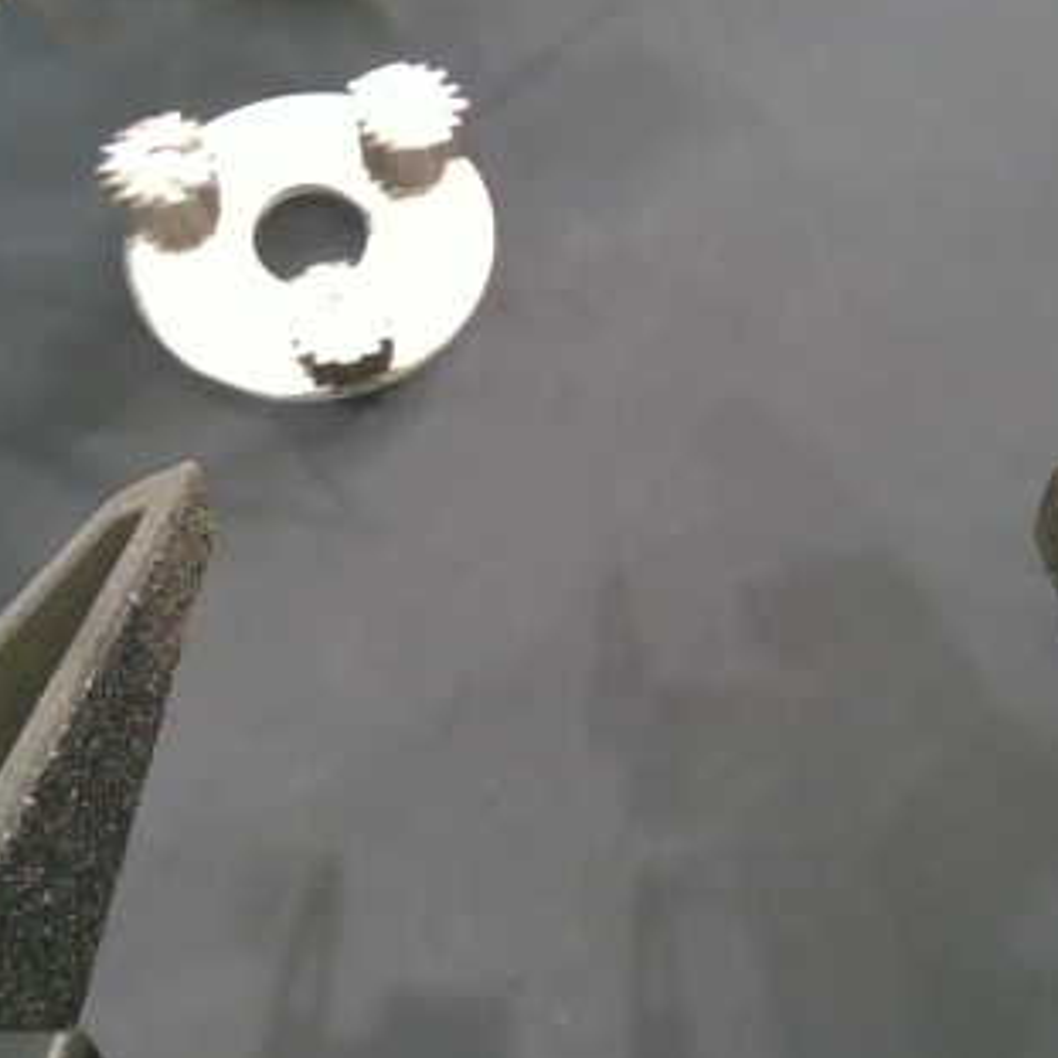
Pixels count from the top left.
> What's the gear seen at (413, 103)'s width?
Approximately 38 millimeters.
